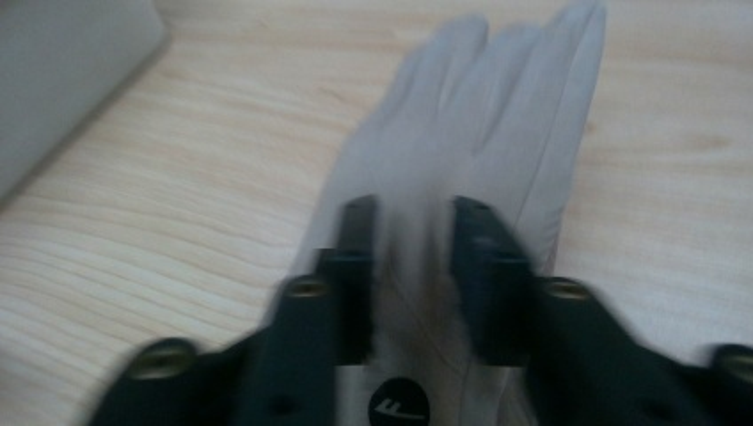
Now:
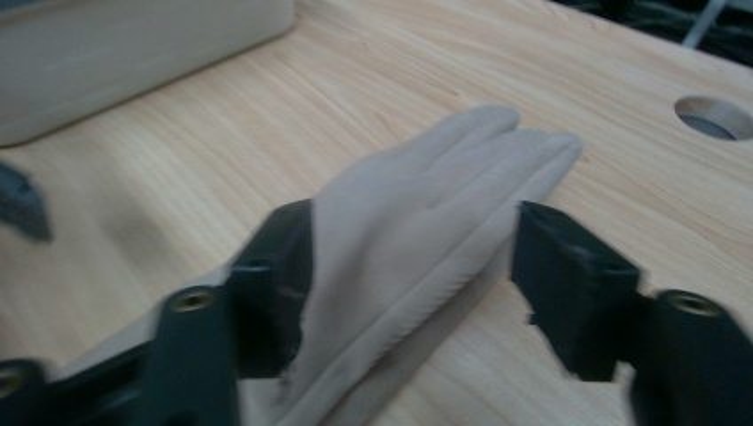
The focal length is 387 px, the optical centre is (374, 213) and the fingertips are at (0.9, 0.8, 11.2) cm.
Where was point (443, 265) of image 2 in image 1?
[528, 208]
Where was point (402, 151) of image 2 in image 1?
[393, 108]
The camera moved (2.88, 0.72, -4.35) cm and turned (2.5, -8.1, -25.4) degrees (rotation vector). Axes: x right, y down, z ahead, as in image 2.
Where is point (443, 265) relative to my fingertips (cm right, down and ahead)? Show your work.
Same point in image 1: (528, 208)
Lens distortion: small
With the camera's turn undone = (528, 208) rotated by (-2.5, 8.1, 25.4) degrees = (577, 309)
Shift in x = 577 - 443 = 134 px
Pixels from centre = 577 - 374 = 203 px
Depth = (focal length * move right - pixels from centre * move ahead) / shift = (387 * 2.88 - 203 * (-4.35)) / 134 = (1114.56 - (-883.05)) / 134 = 1997.61 / 134 = 14.9 cm
Right of the camera = (x - centre x) * depth / focal length = (443 - 374) * 14.9 / 387 = 2.7 cm
Down from the camera = (y - centre y) * depth / focal length = (265 - 213) * 14.9 / 387 = 2.0 cm
Offset = (right, down, depth) - fingertips = (2.7, 2.0, 14.9) - (0.9, 0.8, 11.2) = (1.8, 1.2, 3.7) cm
Between the fingers? no
